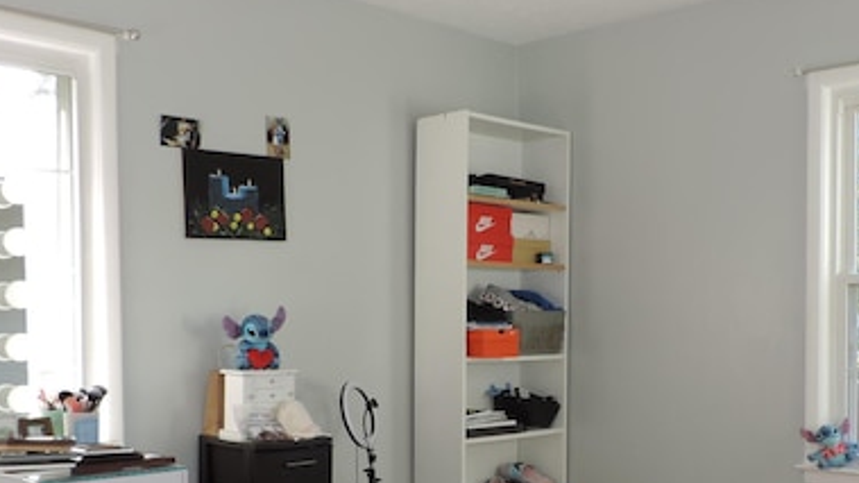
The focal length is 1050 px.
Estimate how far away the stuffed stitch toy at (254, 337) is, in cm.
375.0
